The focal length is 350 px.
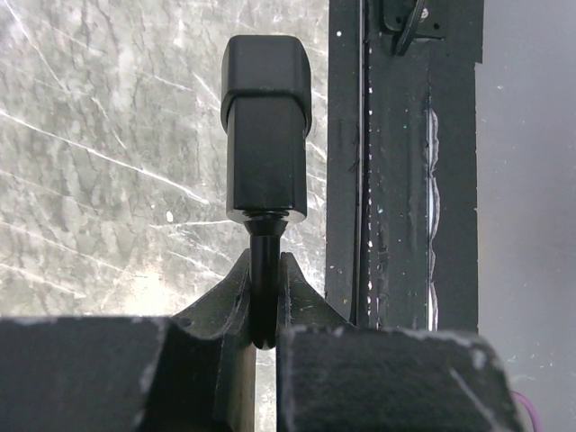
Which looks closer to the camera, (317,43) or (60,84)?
(60,84)

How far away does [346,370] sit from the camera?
3.2cm

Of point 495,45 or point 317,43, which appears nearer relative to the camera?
point 317,43

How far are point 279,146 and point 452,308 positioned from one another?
1.030 ft

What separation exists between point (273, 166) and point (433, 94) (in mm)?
305

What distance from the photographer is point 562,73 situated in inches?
14.72

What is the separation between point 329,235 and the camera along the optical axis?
0.32m

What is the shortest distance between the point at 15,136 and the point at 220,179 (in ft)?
0.51

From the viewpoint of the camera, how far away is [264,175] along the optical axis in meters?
0.09

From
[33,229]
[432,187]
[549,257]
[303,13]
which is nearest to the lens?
[33,229]

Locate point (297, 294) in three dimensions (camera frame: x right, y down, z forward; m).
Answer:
(0.003, 0.021, 0.096)

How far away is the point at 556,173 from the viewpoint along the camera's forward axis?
1.217 ft

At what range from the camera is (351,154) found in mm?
325

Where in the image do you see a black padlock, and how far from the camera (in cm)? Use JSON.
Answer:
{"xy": [266, 135], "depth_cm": 9.1}

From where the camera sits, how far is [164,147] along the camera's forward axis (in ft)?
0.93

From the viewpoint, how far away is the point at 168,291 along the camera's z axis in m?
0.28

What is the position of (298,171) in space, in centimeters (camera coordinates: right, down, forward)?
(0.3, -1.2, 9.3)

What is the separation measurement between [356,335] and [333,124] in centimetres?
30.5
